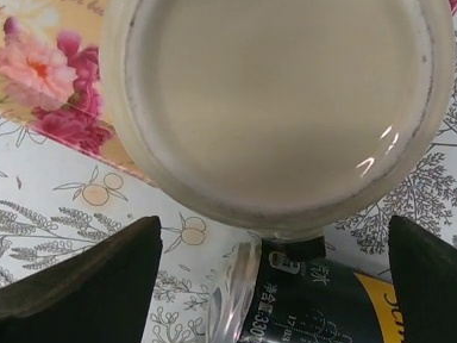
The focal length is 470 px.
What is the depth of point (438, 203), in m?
0.215
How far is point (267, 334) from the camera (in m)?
0.172
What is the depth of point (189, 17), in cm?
10.0
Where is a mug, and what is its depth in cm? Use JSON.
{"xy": [279, 39], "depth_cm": 10.2}
